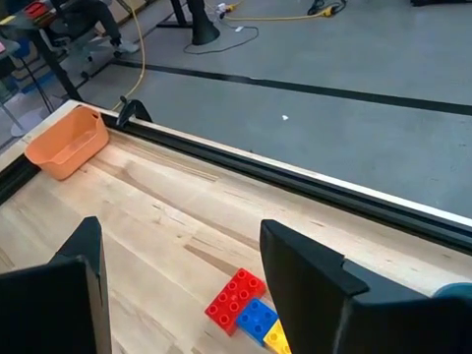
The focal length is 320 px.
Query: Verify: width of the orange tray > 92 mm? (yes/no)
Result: yes
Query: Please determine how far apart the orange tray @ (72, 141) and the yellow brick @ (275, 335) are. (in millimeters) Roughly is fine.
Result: 558 mm or so.
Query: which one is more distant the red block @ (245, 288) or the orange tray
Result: My answer is the orange tray.
